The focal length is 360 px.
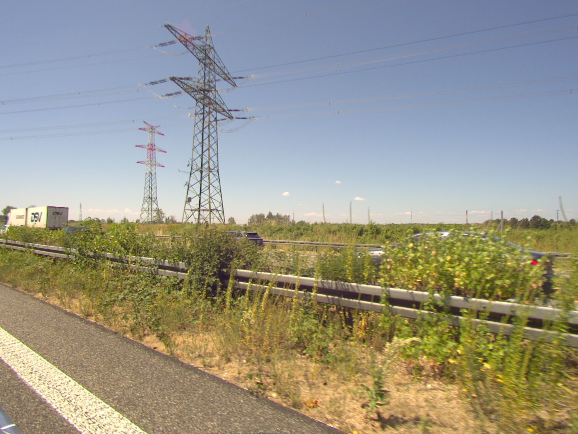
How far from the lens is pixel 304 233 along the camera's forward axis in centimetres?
3246

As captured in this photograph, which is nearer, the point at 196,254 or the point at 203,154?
the point at 196,254

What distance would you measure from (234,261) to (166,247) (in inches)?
373

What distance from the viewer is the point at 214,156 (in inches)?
2681

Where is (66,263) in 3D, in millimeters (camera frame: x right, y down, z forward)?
(-6487, 1314, 10074)

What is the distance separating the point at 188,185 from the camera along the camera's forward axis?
216 feet

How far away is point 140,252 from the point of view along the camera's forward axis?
298 inches

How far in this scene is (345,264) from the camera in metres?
4.96

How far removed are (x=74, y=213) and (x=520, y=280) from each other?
50.4 meters

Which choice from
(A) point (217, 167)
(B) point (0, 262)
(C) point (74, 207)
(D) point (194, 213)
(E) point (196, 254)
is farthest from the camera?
(A) point (217, 167)

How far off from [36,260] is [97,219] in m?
4.02

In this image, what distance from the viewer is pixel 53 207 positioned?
140 ft

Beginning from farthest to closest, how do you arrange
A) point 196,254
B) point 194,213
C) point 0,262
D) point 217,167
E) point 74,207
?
1. point 217,167
2. point 194,213
3. point 74,207
4. point 0,262
5. point 196,254

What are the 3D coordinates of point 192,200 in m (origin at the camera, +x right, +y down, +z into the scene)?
(-17.74, -3.03, 65.01)

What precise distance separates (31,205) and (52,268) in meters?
47.3

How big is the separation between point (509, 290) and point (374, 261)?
129 cm

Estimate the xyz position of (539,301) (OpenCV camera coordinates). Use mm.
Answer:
(1705, 556, 2589)

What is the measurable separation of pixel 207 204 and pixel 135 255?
57.2 meters

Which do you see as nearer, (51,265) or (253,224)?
(51,265)

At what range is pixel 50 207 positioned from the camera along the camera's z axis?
43.1 meters

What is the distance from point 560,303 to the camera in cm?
252

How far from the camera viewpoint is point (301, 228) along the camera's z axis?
112 feet

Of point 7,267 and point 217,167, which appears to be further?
point 217,167
